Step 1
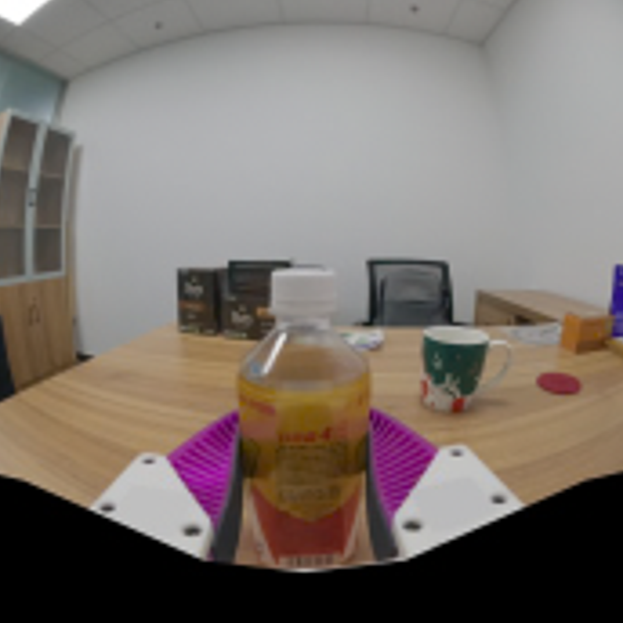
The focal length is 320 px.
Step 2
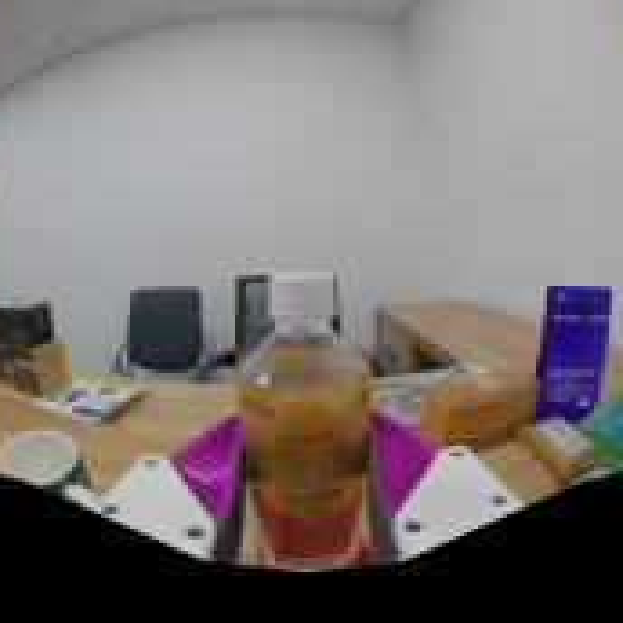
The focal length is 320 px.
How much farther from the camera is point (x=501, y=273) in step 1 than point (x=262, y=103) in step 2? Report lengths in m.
0.35 m.
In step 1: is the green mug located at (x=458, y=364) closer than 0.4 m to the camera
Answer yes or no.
Yes.
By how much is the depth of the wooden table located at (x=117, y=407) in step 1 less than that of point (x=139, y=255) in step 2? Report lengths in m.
1.12 m.
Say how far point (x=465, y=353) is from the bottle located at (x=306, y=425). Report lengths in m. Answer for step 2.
About 0.65 m.
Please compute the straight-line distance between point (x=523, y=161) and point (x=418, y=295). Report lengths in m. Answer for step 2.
About 0.96 m.
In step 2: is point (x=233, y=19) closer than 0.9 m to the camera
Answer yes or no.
No.
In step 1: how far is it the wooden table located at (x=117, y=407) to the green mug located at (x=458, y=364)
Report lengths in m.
About 0.40 m.
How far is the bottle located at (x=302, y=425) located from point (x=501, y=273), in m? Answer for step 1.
About 2.05 m.
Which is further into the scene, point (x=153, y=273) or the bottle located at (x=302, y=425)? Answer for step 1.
Point (x=153, y=273).
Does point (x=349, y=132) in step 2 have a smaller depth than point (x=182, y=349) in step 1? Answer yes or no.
No.
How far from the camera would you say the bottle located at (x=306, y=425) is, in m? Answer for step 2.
About 0.10 m.
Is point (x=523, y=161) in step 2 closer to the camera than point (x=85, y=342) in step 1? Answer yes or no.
Yes.
